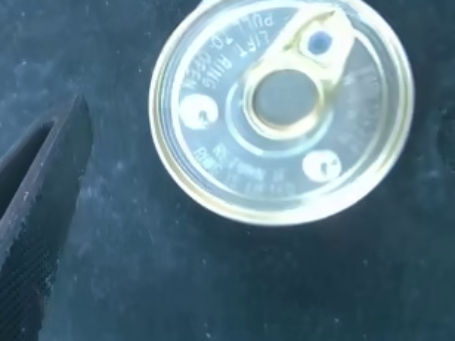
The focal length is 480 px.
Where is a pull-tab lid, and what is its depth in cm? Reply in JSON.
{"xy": [279, 95], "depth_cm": 11.7}
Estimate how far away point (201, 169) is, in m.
0.13
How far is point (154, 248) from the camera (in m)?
0.18
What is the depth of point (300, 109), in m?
0.12
